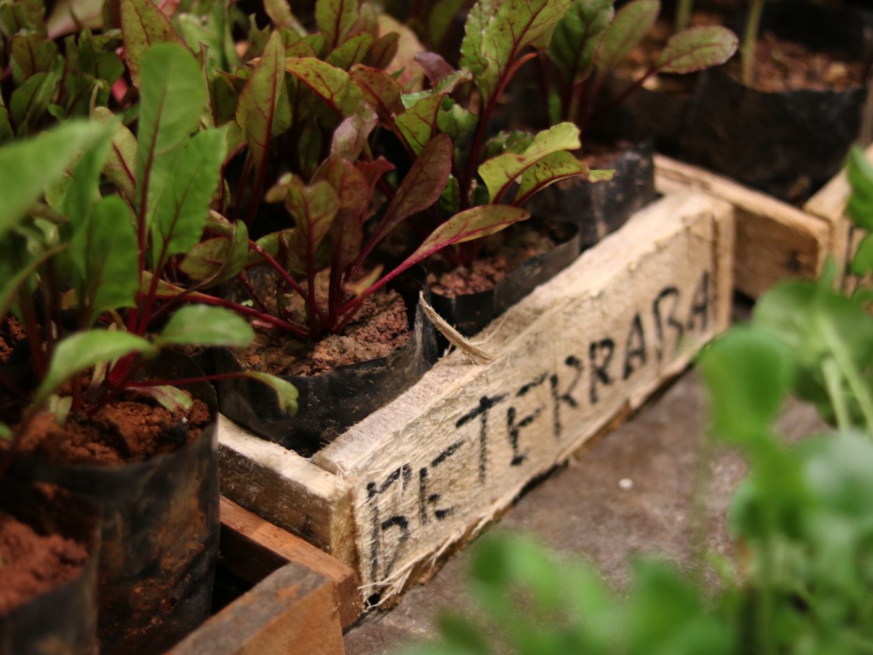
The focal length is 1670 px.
what is distance between the green leaf with red veins located at (166, 109) and the wooden crate located at (503, 402)
Use cm. Digits only.
34.7
How much distance separates the camera from the black nursery pot located at (150, 534)? Use cm. Digits only.
95.6
Distance, the black nursery pot located at (150, 534) to point (803, 336)? Use cm. Digits only.
38.9
Could you estimate how far the wooden crate located at (503, 402) is from the camera? Use cm. Digits only.
115.8
Tell me the distance from the viewpoint to the green leaf with red veins located at (166, 109). Use cm. Digits only.
91.6
Verify: point (634, 185) has smaller depth from the camera than point (803, 336).
No.
Range to point (542, 295)? Use cm. Digits only.
119.2
what depth is point (372, 513) at
Use cm. Digits only.
107.3
